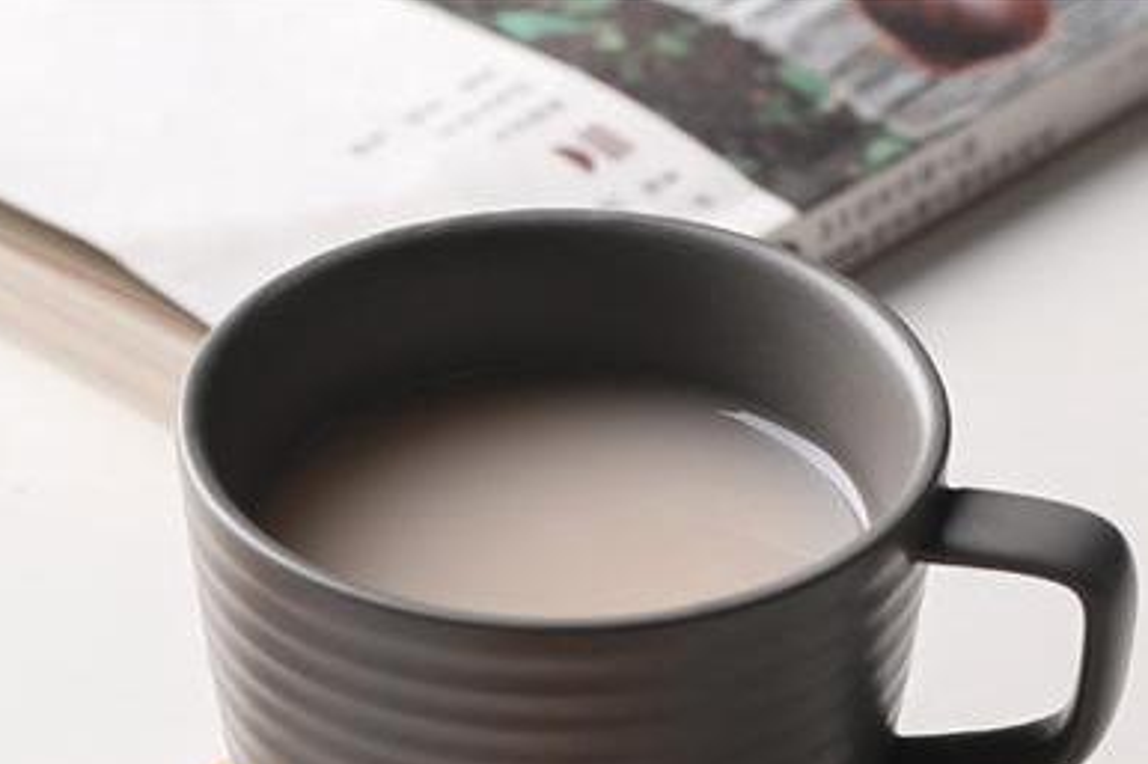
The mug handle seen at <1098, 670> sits 22.8 inches from the camera.
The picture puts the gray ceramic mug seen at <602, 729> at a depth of 22.2 inches.
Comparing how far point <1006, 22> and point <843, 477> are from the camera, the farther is point <1006, 22>.
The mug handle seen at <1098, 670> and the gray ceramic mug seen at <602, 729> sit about 2.4 inches from each other.
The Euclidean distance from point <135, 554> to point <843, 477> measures 5.1 inches.
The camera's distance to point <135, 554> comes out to 27.5 inches.
